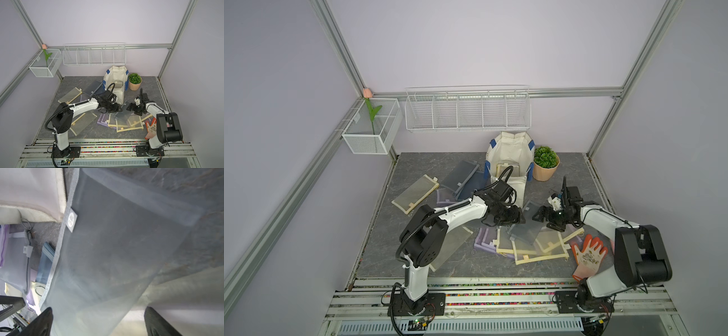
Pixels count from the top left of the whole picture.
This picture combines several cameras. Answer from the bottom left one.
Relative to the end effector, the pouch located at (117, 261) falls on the right.
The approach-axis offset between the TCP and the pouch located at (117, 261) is 4 centimeters.
